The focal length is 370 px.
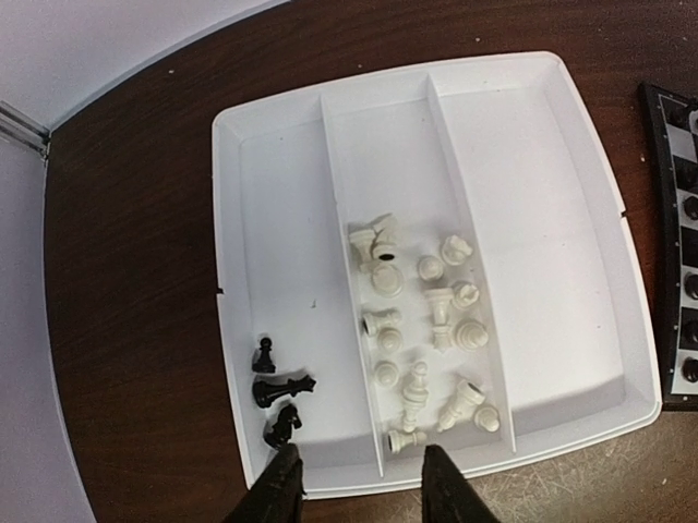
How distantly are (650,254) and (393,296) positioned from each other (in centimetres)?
20.7

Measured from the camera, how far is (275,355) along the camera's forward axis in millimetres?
245

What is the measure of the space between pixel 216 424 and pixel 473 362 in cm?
19.1

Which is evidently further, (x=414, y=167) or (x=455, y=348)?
(x=414, y=167)

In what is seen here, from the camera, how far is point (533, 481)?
0.209 m

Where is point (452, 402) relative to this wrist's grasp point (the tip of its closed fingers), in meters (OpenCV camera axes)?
(0.060, 0.032, 0.130)

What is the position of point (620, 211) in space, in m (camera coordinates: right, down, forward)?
(0.168, -0.039, 0.194)

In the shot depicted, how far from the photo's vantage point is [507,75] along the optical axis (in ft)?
0.791

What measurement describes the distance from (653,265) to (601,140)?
11.0cm

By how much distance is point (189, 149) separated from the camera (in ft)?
0.957

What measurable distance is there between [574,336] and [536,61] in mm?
204

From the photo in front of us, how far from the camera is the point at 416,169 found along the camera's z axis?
0.839ft

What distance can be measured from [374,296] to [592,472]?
8.24 inches

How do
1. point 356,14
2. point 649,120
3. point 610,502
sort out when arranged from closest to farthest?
point 610,502, point 649,120, point 356,14

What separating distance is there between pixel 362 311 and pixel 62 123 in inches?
17.82

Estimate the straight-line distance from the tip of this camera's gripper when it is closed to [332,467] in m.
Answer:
0.153

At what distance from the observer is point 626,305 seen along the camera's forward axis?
0.656ft

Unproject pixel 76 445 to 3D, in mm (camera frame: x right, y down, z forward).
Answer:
(-277, 170, 259)

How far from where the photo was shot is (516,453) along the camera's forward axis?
18.6 centimetres

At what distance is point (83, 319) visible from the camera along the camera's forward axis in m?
0.279

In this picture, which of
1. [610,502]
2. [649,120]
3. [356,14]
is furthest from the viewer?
[356,14]

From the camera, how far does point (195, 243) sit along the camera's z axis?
273 mm

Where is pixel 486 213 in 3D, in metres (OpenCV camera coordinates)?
(0.090, -0.041, 0.244)

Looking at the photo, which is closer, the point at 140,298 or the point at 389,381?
the point at 389,381

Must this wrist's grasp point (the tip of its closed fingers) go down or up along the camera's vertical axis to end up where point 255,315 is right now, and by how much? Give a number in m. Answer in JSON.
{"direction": "up", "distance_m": 0.022}

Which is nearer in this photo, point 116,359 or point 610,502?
point 610,502

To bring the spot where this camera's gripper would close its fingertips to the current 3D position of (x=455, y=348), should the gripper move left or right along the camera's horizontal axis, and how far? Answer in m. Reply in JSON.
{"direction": "right", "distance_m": 0.062}
